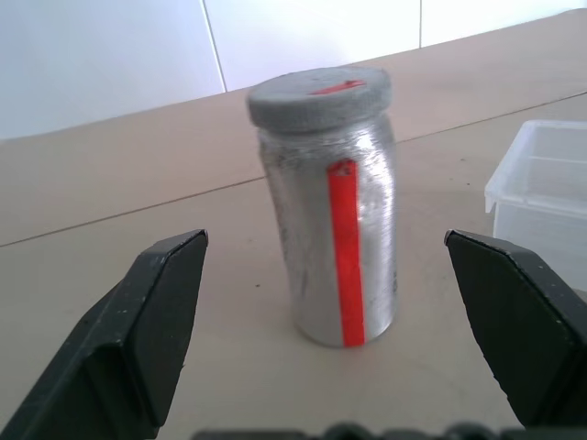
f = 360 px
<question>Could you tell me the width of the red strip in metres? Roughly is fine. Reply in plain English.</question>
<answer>To grasp the red strip, the gripper must open about 0.01 m.</answer>
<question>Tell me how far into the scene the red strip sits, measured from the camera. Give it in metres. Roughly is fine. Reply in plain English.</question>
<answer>By my estimate, the red strip is 0.14 m from the camera.</answer>
